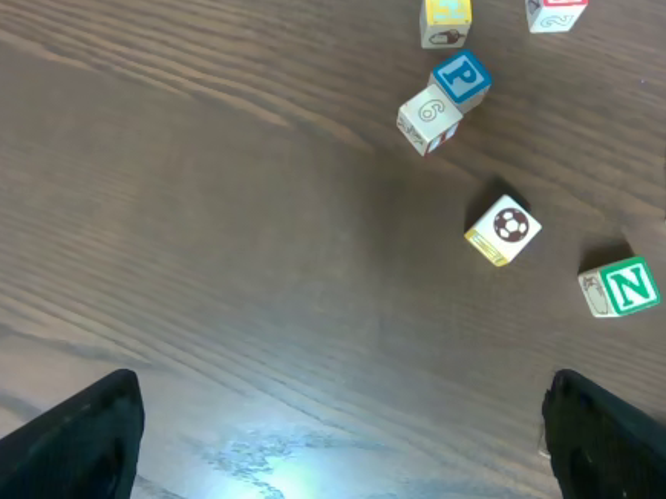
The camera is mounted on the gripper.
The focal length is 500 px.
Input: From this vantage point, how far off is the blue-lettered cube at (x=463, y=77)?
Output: 32.5 centimetres
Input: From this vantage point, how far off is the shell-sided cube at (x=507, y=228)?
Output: 30.3 centimetres
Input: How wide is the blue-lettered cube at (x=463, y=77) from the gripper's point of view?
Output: 3.4 centimetres
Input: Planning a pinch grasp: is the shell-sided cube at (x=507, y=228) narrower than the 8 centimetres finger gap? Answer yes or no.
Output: yes
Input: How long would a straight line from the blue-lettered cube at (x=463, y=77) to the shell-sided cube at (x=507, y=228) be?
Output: 10.4 centimetres
